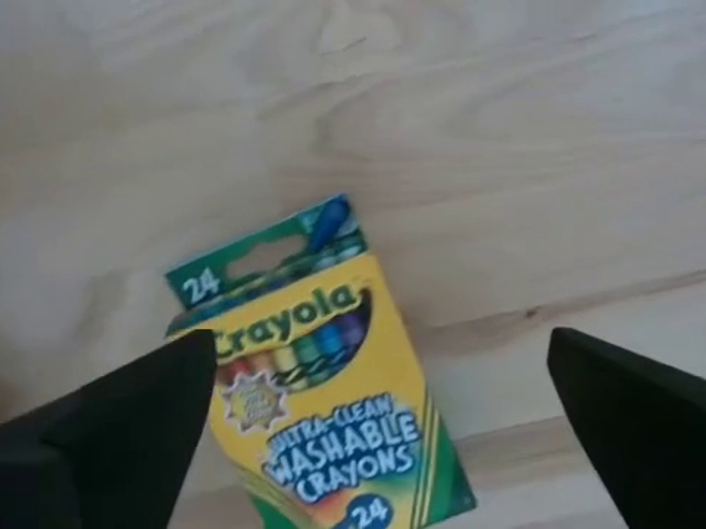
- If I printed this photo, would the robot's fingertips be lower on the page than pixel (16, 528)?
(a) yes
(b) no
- b
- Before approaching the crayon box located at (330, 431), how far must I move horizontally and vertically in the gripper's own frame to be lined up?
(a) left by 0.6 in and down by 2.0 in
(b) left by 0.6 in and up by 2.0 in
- a
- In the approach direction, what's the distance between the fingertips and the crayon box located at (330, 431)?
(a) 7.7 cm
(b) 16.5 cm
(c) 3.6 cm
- c
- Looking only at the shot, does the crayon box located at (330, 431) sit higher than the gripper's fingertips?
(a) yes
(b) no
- b
